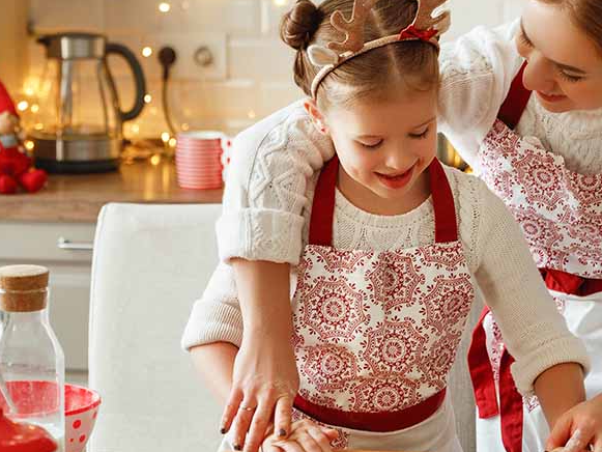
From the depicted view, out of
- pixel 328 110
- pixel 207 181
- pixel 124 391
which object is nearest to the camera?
pixel 328 110

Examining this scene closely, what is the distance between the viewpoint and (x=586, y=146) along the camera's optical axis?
184 cm

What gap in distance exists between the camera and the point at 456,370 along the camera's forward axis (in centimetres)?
202

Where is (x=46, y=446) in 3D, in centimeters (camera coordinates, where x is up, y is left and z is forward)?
(-19, 22, 118)

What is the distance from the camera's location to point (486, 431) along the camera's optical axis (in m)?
2.05

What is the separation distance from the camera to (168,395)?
2.00 m

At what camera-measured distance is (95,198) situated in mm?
2922

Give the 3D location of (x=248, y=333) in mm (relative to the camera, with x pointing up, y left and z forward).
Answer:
(-124, 61, 1593)

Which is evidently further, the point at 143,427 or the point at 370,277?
the point at 143,427

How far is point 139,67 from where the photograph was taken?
10.9 ft

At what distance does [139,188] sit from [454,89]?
1.39m

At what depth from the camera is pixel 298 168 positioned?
1.68 meters

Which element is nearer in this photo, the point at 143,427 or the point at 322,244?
the point at 322,244

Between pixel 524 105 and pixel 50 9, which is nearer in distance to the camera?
pixel 524 105

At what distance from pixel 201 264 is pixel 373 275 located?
16.9 inches

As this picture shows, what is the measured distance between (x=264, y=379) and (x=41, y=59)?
2.25m

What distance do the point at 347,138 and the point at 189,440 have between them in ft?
2.12

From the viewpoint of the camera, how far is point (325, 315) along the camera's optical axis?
5.55 feet

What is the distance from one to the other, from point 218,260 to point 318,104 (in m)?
0.47

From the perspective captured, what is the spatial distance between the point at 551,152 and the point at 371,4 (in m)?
0.42

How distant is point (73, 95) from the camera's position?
338 centimetres

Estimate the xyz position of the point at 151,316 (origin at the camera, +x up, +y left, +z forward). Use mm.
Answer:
(-131, 216, 2006)

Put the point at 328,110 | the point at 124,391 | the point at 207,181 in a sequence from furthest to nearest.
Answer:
the point at 207,181
the point at 124,391
the point at 328,110
